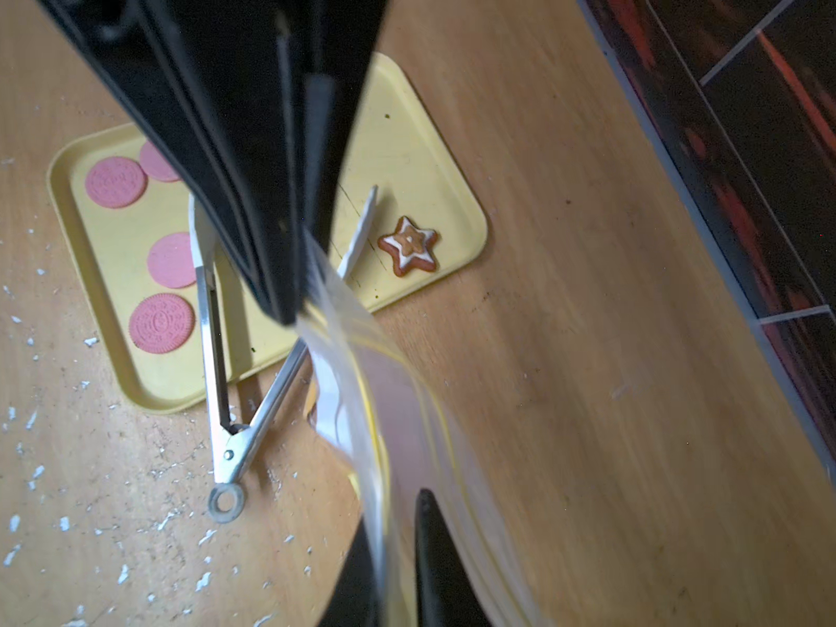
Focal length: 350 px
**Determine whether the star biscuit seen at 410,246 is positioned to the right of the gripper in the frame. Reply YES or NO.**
YES

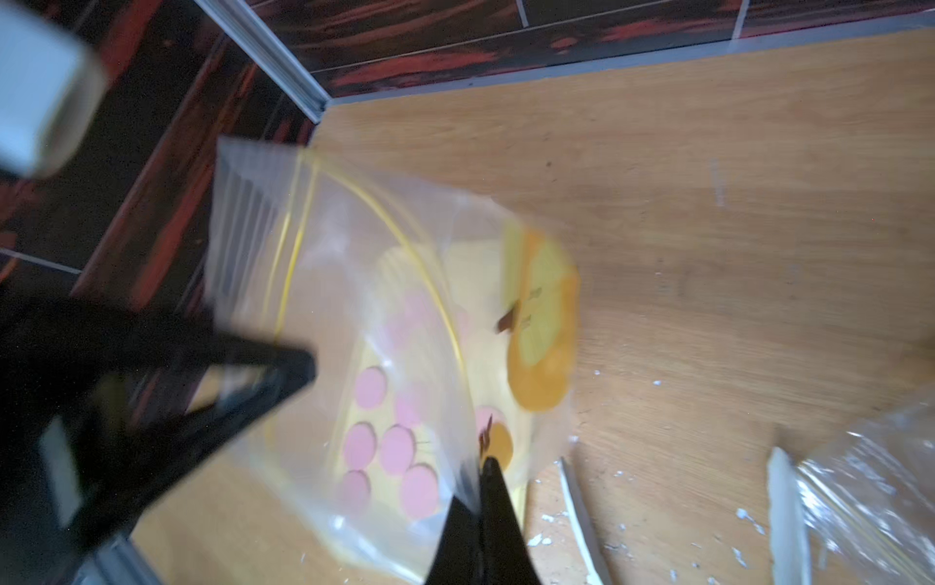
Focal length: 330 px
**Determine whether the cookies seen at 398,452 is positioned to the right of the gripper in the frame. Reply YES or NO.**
NO

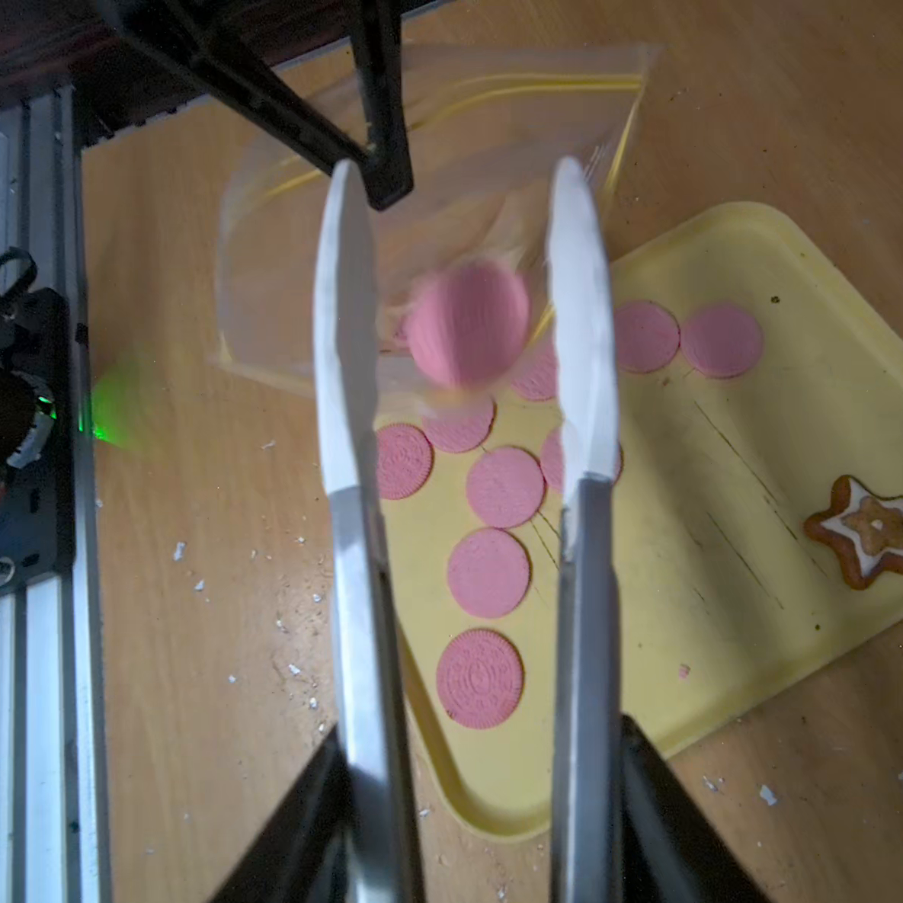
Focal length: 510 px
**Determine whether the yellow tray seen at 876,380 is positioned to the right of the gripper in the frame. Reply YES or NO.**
YES

